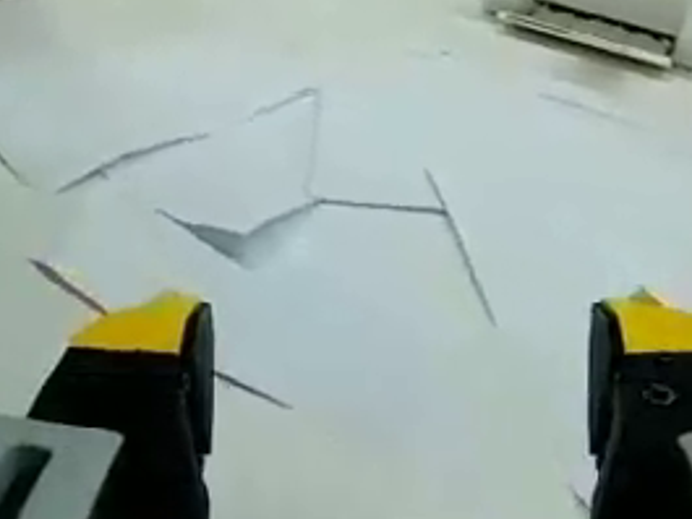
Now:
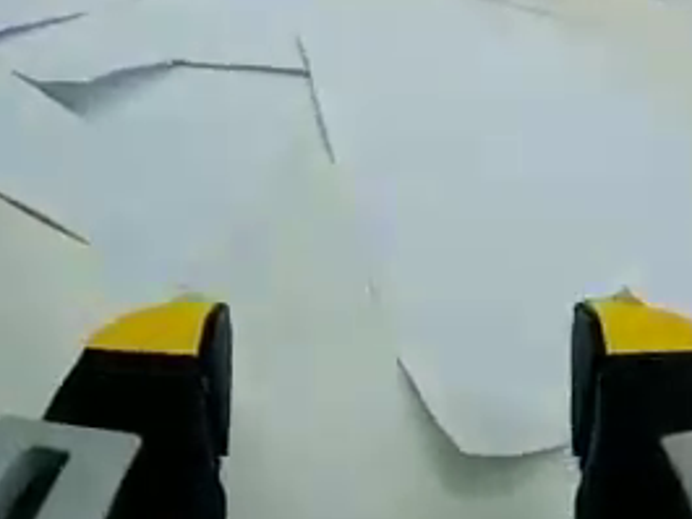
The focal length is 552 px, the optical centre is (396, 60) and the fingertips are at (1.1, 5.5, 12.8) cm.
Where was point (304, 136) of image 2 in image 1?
[453, 278]
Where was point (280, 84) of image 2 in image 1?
[418, 223]
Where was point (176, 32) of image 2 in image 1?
[303, 161]
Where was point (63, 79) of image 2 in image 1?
[207, 218]
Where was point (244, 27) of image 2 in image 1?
[368, 154]
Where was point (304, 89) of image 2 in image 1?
[445, 231]
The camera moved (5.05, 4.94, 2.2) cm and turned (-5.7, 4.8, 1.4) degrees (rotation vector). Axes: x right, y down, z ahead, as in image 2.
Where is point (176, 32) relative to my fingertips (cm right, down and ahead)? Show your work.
Same point in image 1: (303, 161)
Lens distortion: too large to triangulate
Depth by eye ≈ 32.8 cm
Right of the camera ≈ -13.9 cm
Down from the camera ≈ -1.8 cm
Offset = (right, down, depth) - fingertips = (-13.9, -1.8, 32.8) - (1.1, 5.5, 12.8) = (-15.0, -7.3, 20.0) cm
Would the fingertips close on that exact spot? no
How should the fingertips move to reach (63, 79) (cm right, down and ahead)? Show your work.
Same point in image 1: (207, 218)
Lens distortion: too large to triangulate
Depth by eye ≈ 25.0 cm
Right of the camera ≈ -17.4 cm
Down from the camera ≈ 1.0 cm
Offset = (right, down, depth) - fingertips = (-17.4, 1.0, 25.0) - (1.1, 5.5, 12.8) = (-18.5, -4.5, 12.2) cm
Would the fingertips close on that exact spot? no
